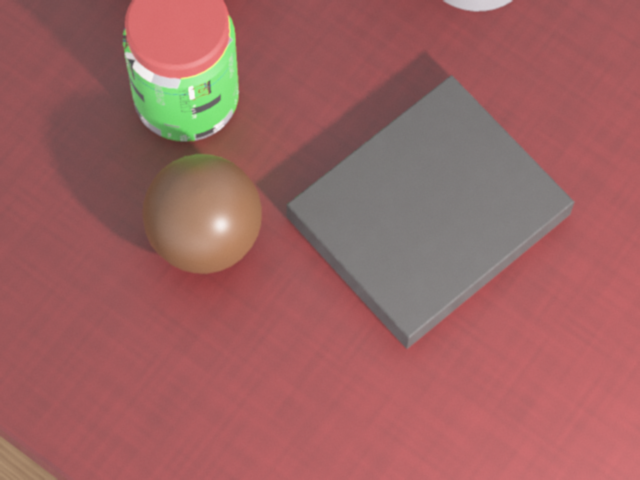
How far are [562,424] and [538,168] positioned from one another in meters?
0.148

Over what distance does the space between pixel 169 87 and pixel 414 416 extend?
0.227m

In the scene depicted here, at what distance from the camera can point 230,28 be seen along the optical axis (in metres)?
1.068

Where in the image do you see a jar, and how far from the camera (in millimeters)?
[181,66], 1040 millimeters

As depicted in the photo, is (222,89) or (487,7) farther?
(487,7)

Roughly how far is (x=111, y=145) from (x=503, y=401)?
273 millimetres

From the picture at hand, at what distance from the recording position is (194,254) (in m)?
1.053

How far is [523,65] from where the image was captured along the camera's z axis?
115.0cm

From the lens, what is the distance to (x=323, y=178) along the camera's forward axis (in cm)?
110.0

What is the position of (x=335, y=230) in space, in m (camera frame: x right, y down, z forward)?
(0.009, -0.005, 1.088)

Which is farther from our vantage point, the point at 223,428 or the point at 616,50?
the point at 616,50

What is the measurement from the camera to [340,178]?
1100 mm

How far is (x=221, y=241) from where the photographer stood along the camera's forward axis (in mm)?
1051

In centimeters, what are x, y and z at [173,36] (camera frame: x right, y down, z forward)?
(-8.0, -11.1, 104.6)

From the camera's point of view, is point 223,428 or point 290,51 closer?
point 223,428

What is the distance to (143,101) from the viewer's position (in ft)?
3.588

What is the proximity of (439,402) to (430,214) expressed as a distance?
10.7 cm

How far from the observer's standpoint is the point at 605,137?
1134 millimetres
